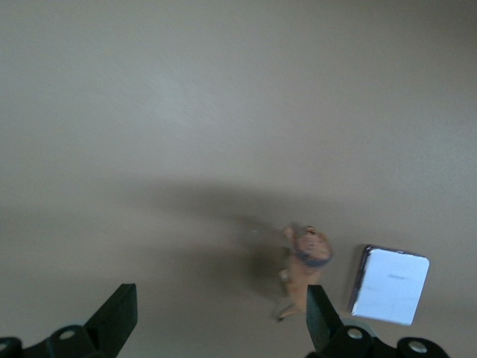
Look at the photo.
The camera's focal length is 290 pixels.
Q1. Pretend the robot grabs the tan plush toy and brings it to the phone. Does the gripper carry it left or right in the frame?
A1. right

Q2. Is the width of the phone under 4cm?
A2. nope

